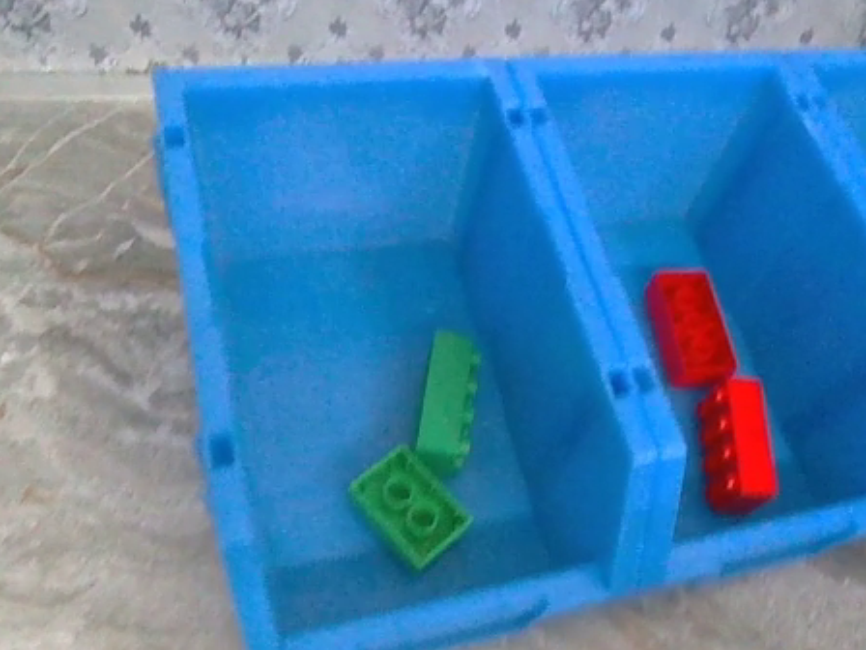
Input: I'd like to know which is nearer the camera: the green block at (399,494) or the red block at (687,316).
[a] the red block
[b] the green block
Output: [b] the green block
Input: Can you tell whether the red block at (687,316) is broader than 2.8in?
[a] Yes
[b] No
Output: [b] No
